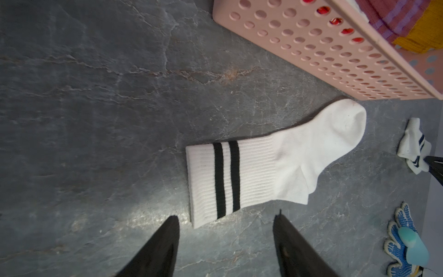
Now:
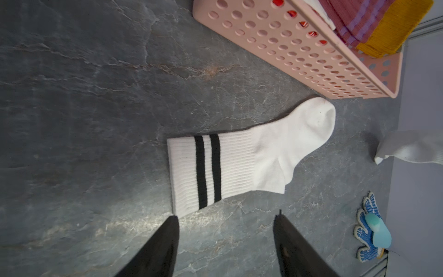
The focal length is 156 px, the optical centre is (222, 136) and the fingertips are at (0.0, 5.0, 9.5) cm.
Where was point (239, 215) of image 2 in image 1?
[258, 225]
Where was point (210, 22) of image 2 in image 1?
[230, 24]
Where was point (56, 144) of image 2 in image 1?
[81, 152]
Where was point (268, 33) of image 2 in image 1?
[294, 32]
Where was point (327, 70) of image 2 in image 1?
[360, 69]
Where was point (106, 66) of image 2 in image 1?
[127, 74]
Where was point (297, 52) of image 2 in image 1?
[325, 51]
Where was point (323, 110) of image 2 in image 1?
[352, 113]
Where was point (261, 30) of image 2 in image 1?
[286, 29]
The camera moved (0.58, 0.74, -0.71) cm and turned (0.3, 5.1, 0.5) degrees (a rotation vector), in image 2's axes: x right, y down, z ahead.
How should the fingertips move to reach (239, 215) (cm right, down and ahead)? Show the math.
In image 1: (258, 225)
Lens distortion: small
With the camera's turn undone = (258, 225) rotated by (-0.3, -5.1, -0.5) degrees = (244, 224)
Parallax in y = 224 - 215 = 9 px, too small to triangulate
Depth: about 19.5 cm
Right of the camera: about 2.1 cm
Down from the camera: about 9.2 cm
From the fingertips = (right, down, depth) - fingertips = (2.1, 9.2, 19.5) - (0.0, 5.0, 9.5) = (2.1, 4.2, 10.0) cm
Would closing now pinch that exact spot? no
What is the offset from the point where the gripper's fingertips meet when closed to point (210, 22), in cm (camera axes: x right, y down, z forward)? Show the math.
In image 1: (230, 24)
Lens distortion: small
With the camera's turn undone = (230, 24) rotated by (-0.3, -5.1, -0.5) degrees = (215, 25)
Parallax in x = 215 - 210 = 5 px, too small to triangulate
Depth: about 14.9 cm
Right of the camera: about -1.2 cm
Down from the camera: about -10.2 cm
From the fingertips = (right, down, depth) - fingertips = (-1.2, -10.2, 14.9) - (0.0, 5.0, 9.5) = (-1.2, -15.2, 5.4) cm
Would closing now pinch that exact spot? no
